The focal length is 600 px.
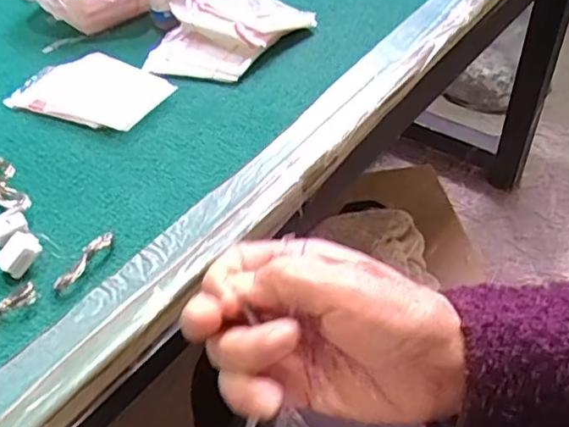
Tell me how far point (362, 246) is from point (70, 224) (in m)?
0.421

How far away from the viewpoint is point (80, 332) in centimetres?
38.5

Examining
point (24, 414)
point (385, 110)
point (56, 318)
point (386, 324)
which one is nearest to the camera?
point (386, 324)

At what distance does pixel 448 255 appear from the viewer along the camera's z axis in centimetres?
88.4

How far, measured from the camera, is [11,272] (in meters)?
0.410

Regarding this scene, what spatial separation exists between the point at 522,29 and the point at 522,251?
0.584 metres

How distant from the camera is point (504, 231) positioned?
1.193 m

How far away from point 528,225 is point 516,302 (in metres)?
1.015

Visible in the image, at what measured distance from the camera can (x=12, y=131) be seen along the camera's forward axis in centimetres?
53.1

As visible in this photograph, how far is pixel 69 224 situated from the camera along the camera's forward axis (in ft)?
1.479

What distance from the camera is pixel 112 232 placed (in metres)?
0.438

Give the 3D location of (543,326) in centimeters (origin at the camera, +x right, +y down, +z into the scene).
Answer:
(11.3, 4.9, 25.9)

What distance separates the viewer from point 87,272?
0.414m

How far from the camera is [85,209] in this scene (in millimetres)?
460

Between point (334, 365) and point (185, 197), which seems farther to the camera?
point (185, 197)

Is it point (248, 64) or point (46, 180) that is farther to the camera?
point (248, 64)

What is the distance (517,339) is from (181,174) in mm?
304

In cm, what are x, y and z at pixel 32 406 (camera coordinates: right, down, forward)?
(-14.6, 11.2, 35.3)

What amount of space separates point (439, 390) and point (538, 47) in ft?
3.151

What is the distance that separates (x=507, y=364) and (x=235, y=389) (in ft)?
0.379

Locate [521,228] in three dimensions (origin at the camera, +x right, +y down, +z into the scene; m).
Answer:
(0.478, 0.030, 1.197)

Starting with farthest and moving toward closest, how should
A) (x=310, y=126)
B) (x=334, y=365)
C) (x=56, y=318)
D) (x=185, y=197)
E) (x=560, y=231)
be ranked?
1. (x=560, y=231)
2. (x=310, y=126)
3. (x=185, y=197)
4. (x=56, y=318)
5. (x=334, y=365)

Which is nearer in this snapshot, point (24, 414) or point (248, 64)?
point (24, 414)
